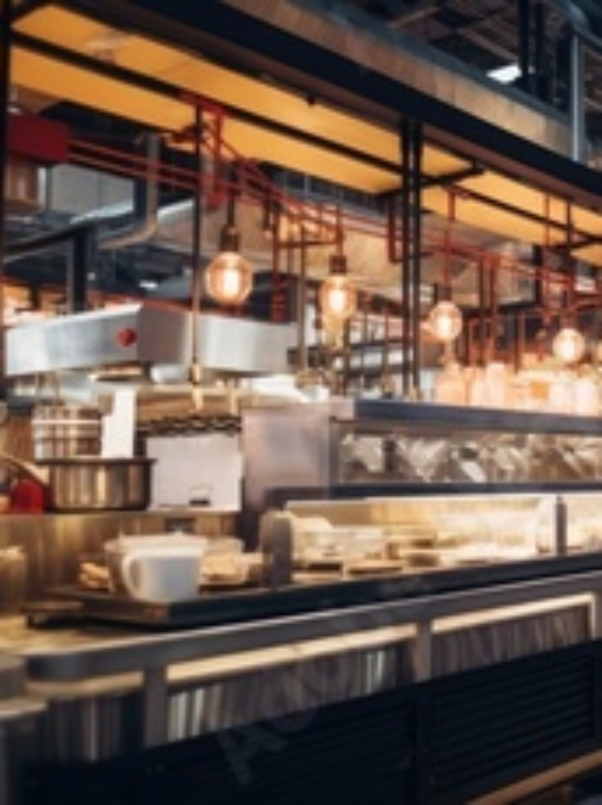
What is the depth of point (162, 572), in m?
3.084
